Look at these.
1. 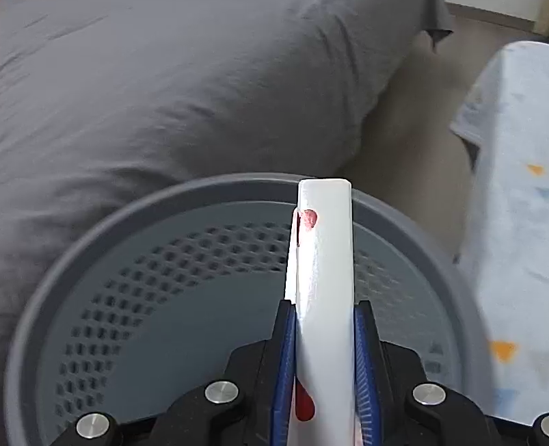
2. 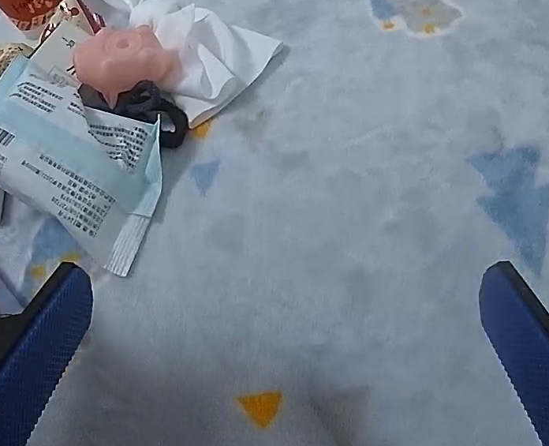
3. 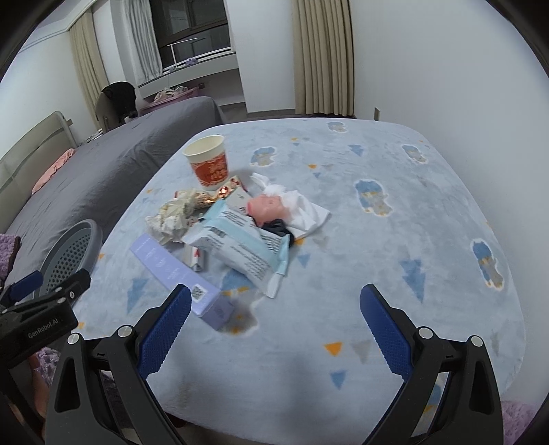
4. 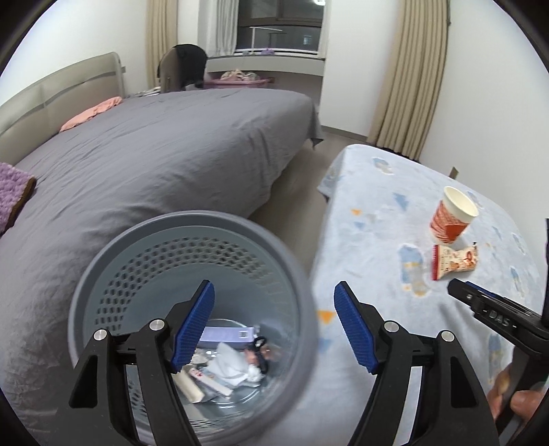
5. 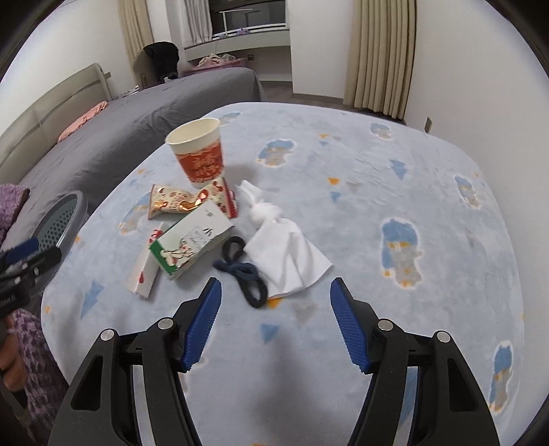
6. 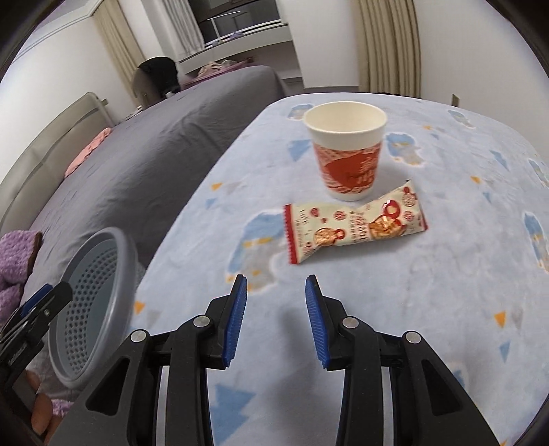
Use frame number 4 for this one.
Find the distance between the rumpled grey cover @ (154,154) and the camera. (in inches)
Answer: ~14.3 in.
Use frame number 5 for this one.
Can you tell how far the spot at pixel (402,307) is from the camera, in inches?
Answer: ~6.2 in.
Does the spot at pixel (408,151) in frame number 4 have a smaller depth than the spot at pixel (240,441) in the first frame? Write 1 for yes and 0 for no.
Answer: 0
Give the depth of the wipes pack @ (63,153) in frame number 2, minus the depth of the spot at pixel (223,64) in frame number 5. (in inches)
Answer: -56.3 in.
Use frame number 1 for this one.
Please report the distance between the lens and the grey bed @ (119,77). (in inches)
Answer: ~16.3 in.
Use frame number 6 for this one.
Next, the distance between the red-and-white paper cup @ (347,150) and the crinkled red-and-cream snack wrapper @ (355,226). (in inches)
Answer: ~2.3 in.
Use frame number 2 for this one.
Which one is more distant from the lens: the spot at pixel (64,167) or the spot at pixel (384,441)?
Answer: The spot at pixel (64,167).
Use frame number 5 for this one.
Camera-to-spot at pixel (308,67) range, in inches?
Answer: ~56.6 in.
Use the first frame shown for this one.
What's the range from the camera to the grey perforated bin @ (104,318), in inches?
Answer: ~11.1 in.
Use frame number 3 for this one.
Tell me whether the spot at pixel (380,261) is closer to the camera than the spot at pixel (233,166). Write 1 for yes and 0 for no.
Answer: 1
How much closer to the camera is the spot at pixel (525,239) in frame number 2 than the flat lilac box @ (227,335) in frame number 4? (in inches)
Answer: 7.0 in.
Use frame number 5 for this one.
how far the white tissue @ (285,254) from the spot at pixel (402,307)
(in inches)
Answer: ~4.7 in.
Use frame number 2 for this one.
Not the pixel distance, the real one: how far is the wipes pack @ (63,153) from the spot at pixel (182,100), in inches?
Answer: ~2.6 in.
